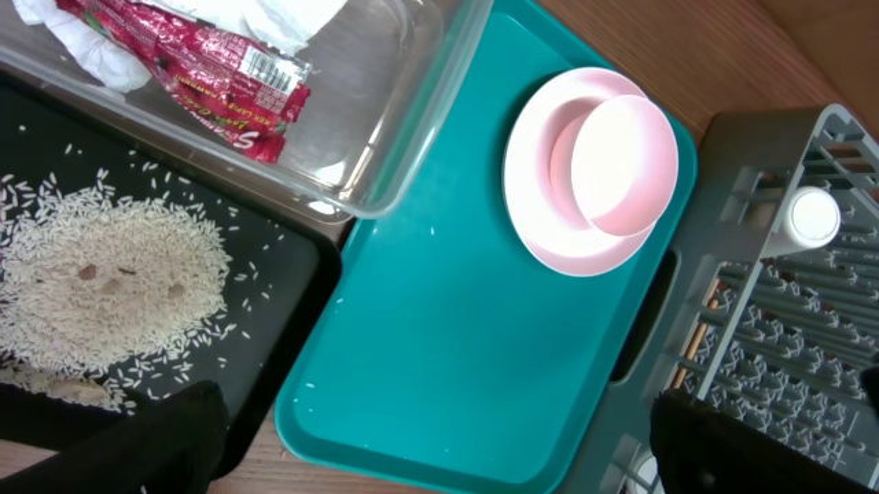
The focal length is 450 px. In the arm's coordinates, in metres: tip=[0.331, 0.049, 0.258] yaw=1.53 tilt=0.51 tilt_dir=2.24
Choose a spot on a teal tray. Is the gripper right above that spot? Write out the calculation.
Teal tray: at (437, 398)
Where the gripper would land: (303, 249)
Gap right in the image ≈ 0.110 m
Gap up in the image ≈ -0.140 m
Image right, in the arm's axes = (cos(yaw), sin(yaw)) = (cos(1.53), sin(1.53)) = (0.041, 0.999)
Image up, in the arm's axes = (-sin(yaw), cos(yaw)) = (-0.999, 0.041)
Move = gap right × image right + gap up × image up = 0.110 × (0.041, 0.999) + (-0.140) × (-0.999, 0.041) = (0.144, 0.104) m
New position = tip + move = (0.331, 0.049) + (0.144, 0.104) = (0.475, 0.153) m
Distance to move = √(0.144² + 0.104²) = 0.178 m
Lined up (within 0.02 m)? 0.178 ≥ 0.02, so no
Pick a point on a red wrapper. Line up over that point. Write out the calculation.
Red wrapper: at (234, 83)
Where the gripper would land: (303, 249)
Gap right in the image ≈ -0.043 m
Gap up in the image ≈ 0.110 m
Image right, in the arm's axes = (cos(yaw), sin(yaw)) = (cos(1.53), sin(1.53)) = (0.041, 0.999)
Image up, in the arm's axes = (-sin(yaw), cos(yaw)) = (-0.999, 0.041)
Move = gap right × image right + gap up × image up = -0.043 × (0.041, 0.999) + 0.110 × (-0.999, 0.041) = (-0.112, -0.038) m
New position = tip + move = (0.331, 0.049) + (-0.112, -0.038) = (0.219, 0.011) m
Distance to move = √((-0.112)² + (-0.038)²) = 0.118 m
Lined up to begin with (within 0.02 m)? 0.118 ≥ 0.02, so no
